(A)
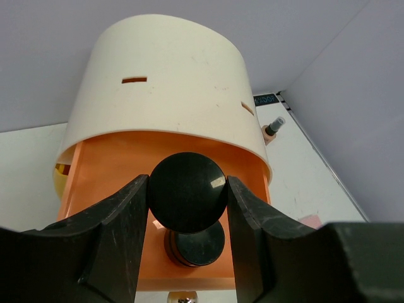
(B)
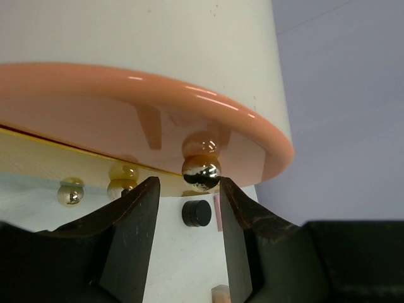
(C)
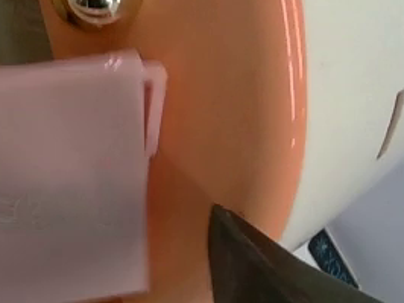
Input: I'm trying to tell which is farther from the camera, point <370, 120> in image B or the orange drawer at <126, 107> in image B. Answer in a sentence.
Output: Given point <370, 120> in image B and the orange drawer at <126, 107> in image B, the farther one from the lens is point <370, 120> in image B.
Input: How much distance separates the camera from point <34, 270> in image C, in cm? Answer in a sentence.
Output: By my estimate, point <34, 270> in image C is 14.7 centimeters from the camera.
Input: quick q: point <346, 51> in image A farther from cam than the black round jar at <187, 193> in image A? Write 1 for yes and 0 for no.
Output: 1
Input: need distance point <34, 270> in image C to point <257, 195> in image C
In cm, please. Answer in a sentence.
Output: The Euclidean distance from point <34, 270> in image C to point <257, 195> in image C measures 5.9 centimeters.
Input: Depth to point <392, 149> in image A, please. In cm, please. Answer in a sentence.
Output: Point <392, 149> in image A lies at roughly 57.1 centimeters from the camera.
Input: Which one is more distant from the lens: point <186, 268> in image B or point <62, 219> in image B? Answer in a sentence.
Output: Checking point <186, 268> in image B against point <62, 219> in image B, the farther from the camera turns out to be point <186, 268> in image B.
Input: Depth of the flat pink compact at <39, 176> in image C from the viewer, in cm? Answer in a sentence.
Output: The depth at the flat pink compact at <39, 176> in image C is 13.5 centimeters.
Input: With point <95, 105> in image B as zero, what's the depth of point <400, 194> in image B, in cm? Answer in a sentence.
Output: Depth-wise, point <400, 194> in image B exceeds point <95, 105> in image B by 46.2 centimeters.
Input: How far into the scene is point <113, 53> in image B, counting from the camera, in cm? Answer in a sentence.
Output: The camera is separated from point <113, 53> in image B by 8.3 centimeters.
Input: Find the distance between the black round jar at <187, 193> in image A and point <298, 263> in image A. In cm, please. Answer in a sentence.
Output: The segment joining the black round jar at <187, 193> in image A and point <298, 263> in image A has a length of 8.9 centimeters.
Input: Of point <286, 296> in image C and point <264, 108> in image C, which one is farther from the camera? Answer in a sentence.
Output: Comparing point <286, 296> in image C and point <264, 108> in image C, the more distant object is point <264, 108> in image C.
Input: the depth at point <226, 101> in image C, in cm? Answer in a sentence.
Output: Point <226, 101> in image C has a depth from the camera of 14.7 centimeters.
